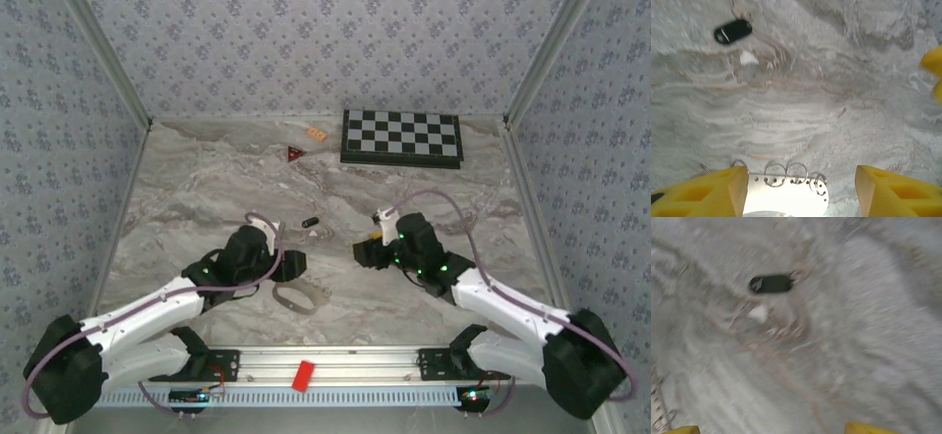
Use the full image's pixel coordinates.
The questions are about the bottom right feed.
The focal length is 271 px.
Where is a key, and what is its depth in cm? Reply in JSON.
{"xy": [770, 284], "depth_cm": 28.0}
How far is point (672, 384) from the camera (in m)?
0.266
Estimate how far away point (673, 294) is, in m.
0.327
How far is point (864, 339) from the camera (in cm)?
22.4
